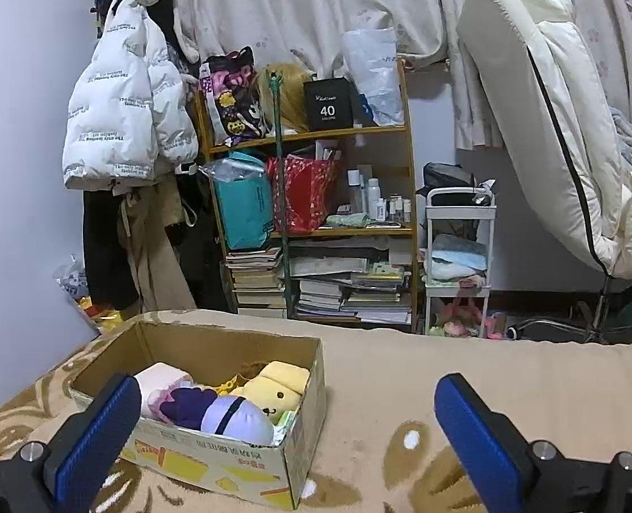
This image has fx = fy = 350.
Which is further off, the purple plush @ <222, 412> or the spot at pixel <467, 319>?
the spot at pixel <467, 319>
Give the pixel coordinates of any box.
<233, 460>
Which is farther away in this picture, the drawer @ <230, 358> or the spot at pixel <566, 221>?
not visible
